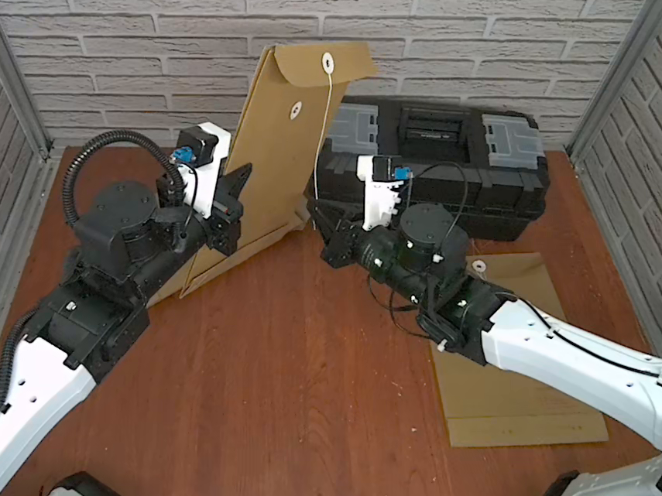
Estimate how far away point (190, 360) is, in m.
0.926
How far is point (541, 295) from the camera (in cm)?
99.5
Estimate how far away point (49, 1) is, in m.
1.010
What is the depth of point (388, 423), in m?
0.863
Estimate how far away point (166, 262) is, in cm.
55.2
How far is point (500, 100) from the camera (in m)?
1.186
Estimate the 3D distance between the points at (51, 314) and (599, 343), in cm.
49.7
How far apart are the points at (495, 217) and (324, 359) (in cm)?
38.7
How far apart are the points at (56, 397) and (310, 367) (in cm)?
53.0
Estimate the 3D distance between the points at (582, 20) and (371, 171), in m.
0.650
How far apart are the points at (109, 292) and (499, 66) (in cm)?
91.7
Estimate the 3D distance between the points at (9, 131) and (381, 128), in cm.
74.7
